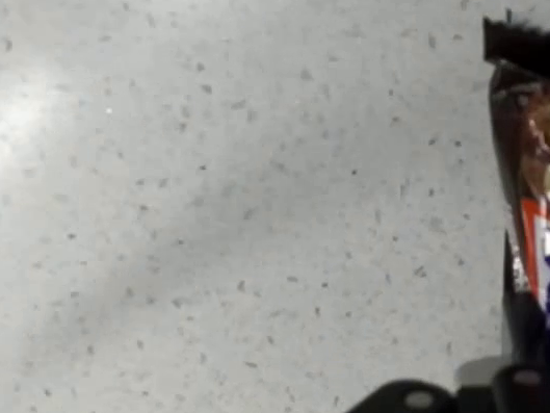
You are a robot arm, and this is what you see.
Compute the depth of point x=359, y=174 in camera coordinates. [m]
0.211m
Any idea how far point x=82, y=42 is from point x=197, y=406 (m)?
0.114m
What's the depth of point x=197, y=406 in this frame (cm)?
24.9cm
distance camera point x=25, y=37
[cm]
22.8cm
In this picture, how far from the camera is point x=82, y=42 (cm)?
22.3cm
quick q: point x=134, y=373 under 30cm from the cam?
yes
